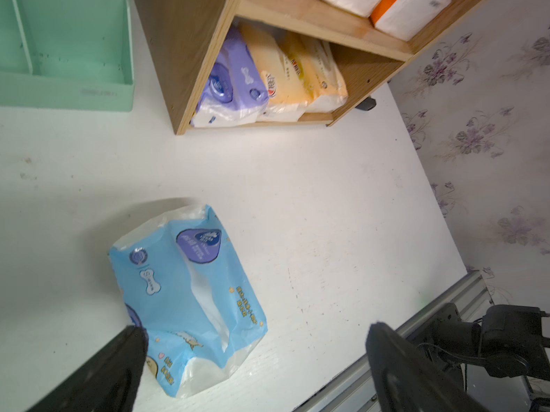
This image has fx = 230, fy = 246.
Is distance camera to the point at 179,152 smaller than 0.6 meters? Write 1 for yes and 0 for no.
1
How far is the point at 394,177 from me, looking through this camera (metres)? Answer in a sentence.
In camera coordinates, the point at 394,177 has a depth of 0.587 meters.
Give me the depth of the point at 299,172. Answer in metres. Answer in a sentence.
Looking through the camera, the point at 299,172 is about 0.405 meters away.
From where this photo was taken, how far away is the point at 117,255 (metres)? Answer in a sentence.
The point at 117,255 has a depth from the camera of 0.193 meters.
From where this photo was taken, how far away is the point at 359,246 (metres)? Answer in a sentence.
The point at 359,246 has a depth from the camera of 0.436 meters.
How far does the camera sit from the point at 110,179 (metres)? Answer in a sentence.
The camera sees the point at 110,179 at a depth of 0.239 meters.
